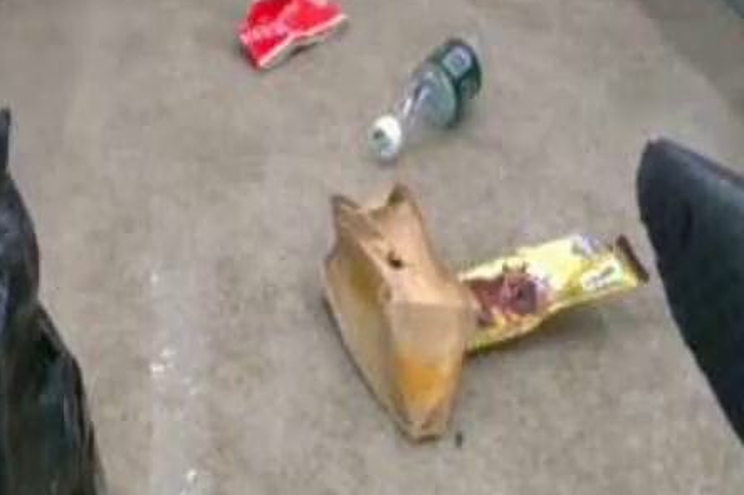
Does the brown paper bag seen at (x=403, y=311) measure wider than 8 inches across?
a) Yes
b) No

b)

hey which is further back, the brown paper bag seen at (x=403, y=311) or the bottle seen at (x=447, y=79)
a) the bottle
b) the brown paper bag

a)

